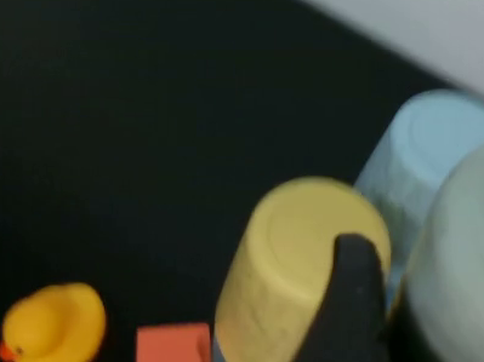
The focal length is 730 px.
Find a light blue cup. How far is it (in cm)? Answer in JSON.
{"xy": [437, 127], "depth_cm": 34.0}
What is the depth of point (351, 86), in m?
0.56
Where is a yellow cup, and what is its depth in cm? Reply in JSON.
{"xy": [278, 275], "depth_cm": 27.6}
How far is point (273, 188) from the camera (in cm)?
48.9
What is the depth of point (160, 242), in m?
0.45
